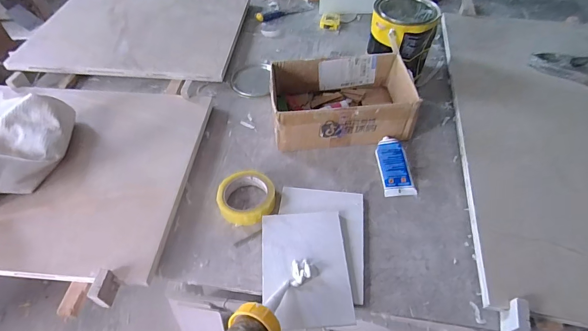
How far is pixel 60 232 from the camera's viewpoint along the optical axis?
56.9 cm

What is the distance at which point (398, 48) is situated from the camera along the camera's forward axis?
72.9 cm

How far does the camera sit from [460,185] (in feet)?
2.147

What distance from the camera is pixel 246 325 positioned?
1.355 ft

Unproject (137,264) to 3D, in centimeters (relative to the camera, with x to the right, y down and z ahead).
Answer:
(-24.2, 15.3, 53.5)

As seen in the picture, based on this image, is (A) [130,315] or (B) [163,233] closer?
(B) [163,233]

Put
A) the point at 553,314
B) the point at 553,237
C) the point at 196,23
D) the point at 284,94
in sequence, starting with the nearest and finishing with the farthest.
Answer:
the point at 553,314, the point at 553,237, the point at 284,94, the point at 196,23

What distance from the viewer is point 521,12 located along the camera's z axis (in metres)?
1.032

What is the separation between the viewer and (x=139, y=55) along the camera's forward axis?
0.879 m

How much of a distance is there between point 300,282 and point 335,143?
0.302m

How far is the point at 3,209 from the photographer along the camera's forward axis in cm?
60.9

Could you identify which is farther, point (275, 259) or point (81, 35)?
point (81, 35)

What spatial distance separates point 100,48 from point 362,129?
0.708m

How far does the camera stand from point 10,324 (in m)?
1.306

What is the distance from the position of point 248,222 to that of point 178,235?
0.124 meters

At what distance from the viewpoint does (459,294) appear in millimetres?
538

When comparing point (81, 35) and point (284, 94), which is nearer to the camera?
point (284, 94)

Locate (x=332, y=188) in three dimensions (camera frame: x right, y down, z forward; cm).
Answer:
(7.3, 4.4, 65.9)

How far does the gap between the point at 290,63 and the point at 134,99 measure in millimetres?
355

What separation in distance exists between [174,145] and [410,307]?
0.505m

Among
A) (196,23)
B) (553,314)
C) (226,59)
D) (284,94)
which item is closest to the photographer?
(553,314)

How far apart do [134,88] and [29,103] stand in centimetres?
24.1

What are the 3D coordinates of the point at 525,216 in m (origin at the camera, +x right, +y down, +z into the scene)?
(0.406, 0.090, 0.607)
